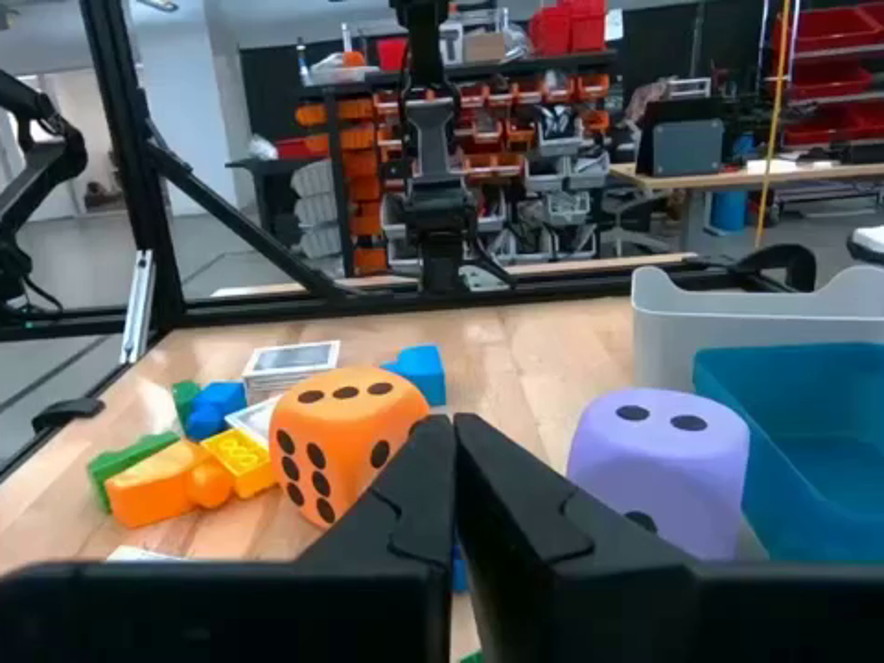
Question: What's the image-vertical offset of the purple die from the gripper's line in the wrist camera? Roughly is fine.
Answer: Down by 9 cm.

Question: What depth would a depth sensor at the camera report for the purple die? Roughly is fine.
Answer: 28 cm.

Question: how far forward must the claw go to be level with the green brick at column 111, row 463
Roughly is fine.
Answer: 25 cm.

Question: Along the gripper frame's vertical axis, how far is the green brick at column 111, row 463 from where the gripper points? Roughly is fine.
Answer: Down by 17 cm.

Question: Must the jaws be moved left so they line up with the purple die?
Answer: No.

